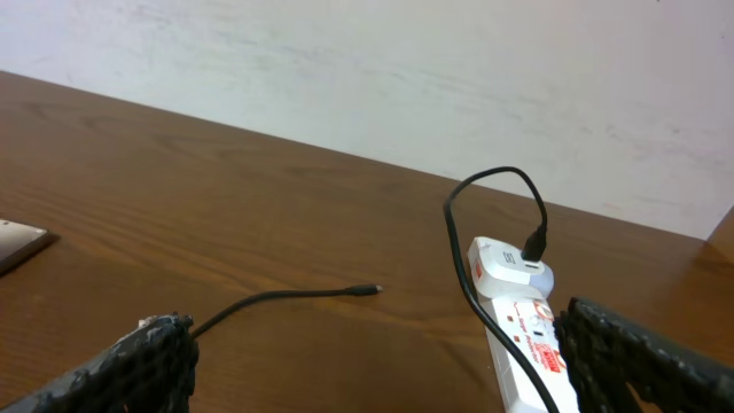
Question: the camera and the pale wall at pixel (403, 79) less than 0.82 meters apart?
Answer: Yes.

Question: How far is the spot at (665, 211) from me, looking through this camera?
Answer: 0.61 meters.

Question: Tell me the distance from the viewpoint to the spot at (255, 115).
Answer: 0.61 meters.

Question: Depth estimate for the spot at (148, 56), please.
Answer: 0.59 meters.

